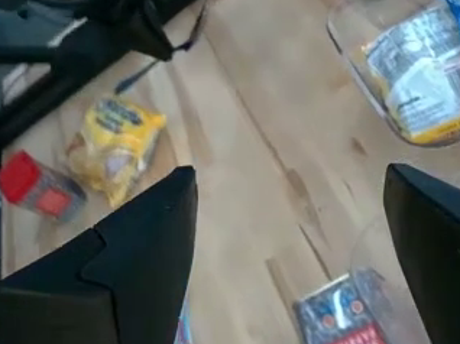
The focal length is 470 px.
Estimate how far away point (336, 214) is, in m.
0.409
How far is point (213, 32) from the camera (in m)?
0.633
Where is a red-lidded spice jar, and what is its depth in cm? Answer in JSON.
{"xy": [38, 188], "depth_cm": 52.4}
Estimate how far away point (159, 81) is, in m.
0.631
